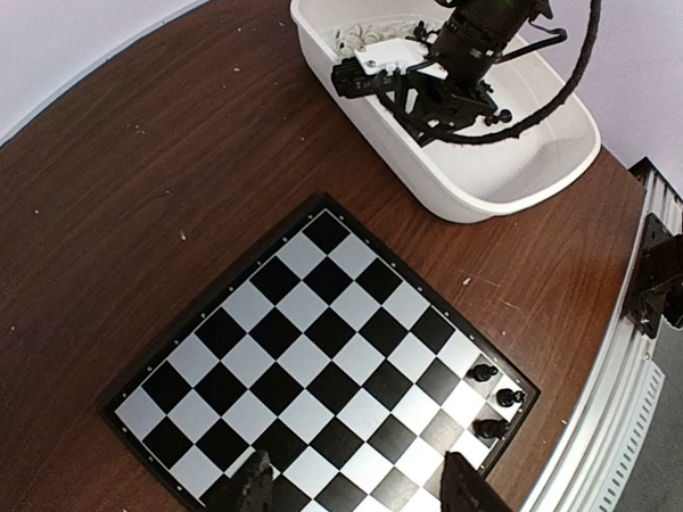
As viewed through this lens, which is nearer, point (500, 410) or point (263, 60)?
point (500, 410)

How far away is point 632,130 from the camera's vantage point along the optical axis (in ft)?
1.59

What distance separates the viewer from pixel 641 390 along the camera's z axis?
0.34m

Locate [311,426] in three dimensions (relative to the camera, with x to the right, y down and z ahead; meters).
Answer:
(-0.024, 0.131, 0.276)

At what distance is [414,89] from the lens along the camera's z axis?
0.32m

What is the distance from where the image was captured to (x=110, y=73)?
0.39 metres

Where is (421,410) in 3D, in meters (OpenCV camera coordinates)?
(0.066, 0.126, 0.293)

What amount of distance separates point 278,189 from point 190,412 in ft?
0.71

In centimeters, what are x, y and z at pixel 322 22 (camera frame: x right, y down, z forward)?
(-2.6, -29.9, 42.9)

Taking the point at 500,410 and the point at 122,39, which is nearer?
the point at 500,410

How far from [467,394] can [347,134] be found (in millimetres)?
287

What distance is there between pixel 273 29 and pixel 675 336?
0.70m

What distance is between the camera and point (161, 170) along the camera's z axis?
1.157ft

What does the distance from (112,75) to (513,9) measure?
1.482 ft

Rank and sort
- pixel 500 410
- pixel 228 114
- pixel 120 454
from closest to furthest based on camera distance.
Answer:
pixel 120 454 → pixel 500 410 → pixel 228 114

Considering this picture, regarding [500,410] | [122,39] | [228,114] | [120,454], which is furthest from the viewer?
[122,39]

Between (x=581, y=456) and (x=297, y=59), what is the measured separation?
56.4 centimetres

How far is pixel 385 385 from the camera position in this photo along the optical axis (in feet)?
0.97

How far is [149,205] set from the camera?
13.29 inches

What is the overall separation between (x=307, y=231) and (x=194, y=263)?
106 mm

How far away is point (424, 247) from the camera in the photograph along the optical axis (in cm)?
36.6

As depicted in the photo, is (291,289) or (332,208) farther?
(332,208)

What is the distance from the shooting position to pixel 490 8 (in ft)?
0.82
